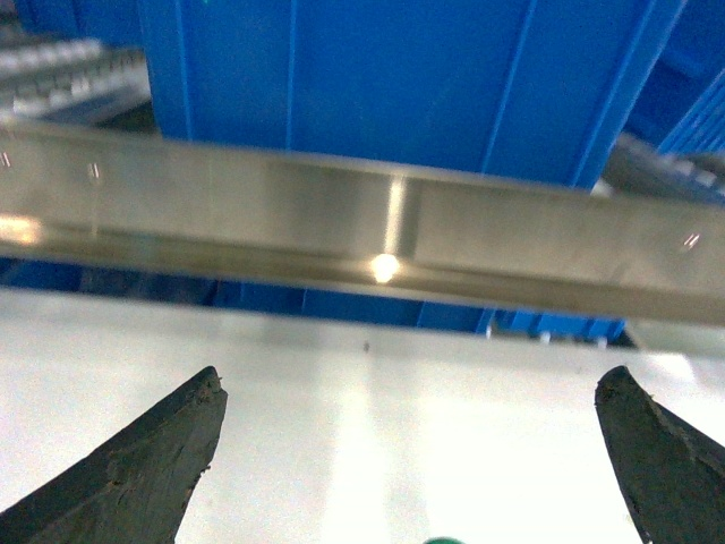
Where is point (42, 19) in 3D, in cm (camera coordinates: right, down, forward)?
(-51.2, -40.7, 70.9)

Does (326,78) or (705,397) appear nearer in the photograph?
(326,78)

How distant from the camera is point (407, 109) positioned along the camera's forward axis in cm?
30.0

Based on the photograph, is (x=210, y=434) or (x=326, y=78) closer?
(x=210, y=434)

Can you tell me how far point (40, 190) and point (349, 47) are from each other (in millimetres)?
228

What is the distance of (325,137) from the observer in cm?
31.1

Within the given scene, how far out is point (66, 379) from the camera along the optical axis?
355 millimetres

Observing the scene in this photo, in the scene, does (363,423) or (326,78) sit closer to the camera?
(326,78)

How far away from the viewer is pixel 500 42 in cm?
27.6

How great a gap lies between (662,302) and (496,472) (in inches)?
7.42

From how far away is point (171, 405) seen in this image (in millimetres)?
85

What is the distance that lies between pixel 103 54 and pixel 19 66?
0.165m

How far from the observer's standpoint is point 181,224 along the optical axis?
32.0 cm

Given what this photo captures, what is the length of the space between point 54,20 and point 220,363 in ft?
2.238

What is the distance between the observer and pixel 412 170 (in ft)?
0.971

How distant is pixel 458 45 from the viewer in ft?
0.909

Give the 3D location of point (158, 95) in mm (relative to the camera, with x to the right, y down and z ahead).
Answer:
(-140, -121, 297)

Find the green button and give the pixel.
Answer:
[444,540]
